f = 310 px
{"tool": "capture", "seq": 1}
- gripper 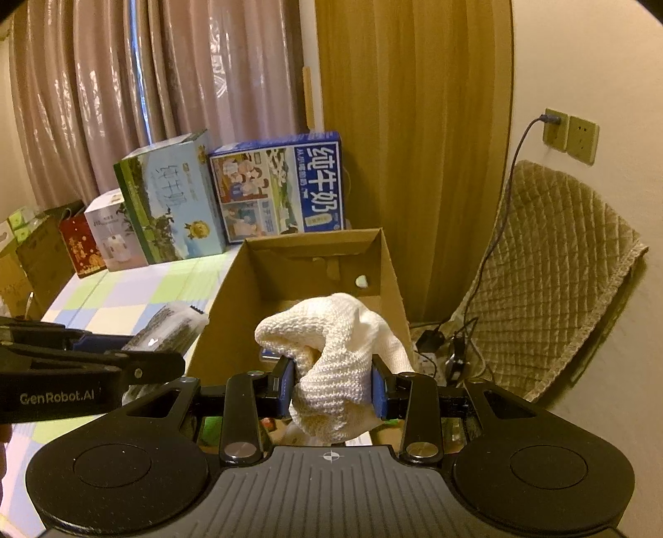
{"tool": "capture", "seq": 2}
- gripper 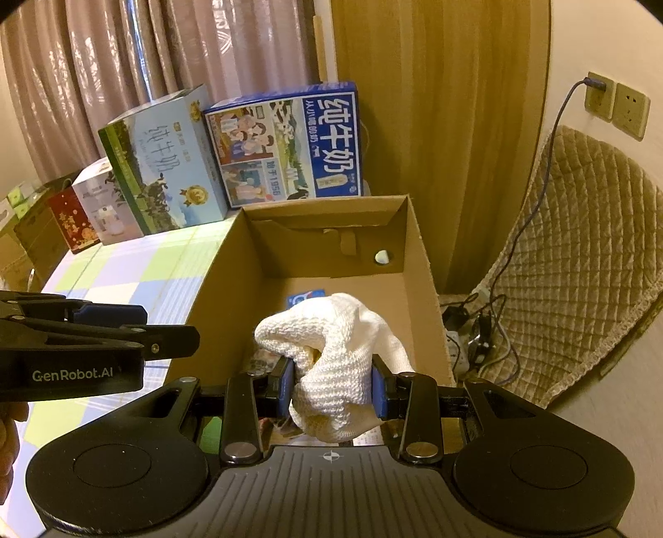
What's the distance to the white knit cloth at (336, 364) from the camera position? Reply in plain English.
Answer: I'd estimate 4.6 inches.
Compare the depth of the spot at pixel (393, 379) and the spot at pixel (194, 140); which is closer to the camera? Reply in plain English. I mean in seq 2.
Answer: The spot at pixel (393, 379) is closer to the camera.
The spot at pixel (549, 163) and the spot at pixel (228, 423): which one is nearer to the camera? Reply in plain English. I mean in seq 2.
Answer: Closer: the spot at pixel (228, 423)
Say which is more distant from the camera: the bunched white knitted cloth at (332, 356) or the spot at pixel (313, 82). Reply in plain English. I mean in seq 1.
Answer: The spot at pixel (313, 82) is more distant.
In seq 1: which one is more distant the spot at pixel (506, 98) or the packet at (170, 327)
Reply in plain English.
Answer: The spot at pixel (506, 98) is deeper.
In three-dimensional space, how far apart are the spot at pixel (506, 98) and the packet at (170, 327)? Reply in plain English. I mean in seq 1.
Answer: Around 34.7 inches, point to point.
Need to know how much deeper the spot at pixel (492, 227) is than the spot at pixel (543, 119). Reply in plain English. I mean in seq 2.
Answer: 9.7 inches behind.
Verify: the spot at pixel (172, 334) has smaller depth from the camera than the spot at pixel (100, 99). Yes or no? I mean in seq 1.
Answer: yes
